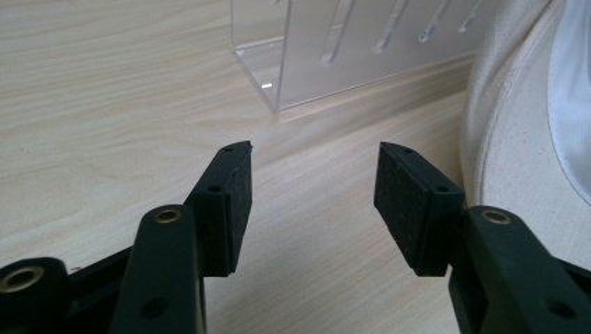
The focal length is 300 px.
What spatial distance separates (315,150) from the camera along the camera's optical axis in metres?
0.172

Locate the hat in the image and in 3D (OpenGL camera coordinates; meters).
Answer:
[515, 152], at (0.117, 0.008, -0.160)

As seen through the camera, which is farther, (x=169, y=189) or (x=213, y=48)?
(x=213, y=48)

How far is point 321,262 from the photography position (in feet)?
0.449

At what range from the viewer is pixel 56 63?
0.181 meters

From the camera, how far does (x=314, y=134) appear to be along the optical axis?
0.179m

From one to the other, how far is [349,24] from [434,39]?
85 millimetres

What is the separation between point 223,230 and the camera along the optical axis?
7.9 centimetres

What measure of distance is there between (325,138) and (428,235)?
10.9 cm

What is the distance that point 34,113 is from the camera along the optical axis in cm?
15.9

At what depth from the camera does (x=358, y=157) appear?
173mm

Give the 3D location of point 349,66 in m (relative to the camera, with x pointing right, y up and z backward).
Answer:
(0.032, 0.061, -0.181)

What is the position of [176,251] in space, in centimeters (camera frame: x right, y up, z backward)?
(-2.5, -1.7, -6.3)

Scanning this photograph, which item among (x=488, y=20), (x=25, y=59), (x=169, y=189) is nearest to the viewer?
(x=169, y=189)

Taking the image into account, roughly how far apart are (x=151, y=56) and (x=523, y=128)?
0.739 ft

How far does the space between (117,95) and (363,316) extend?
175 millimetres

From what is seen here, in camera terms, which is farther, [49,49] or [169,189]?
[49,49]

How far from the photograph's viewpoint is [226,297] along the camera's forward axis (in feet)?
0.404
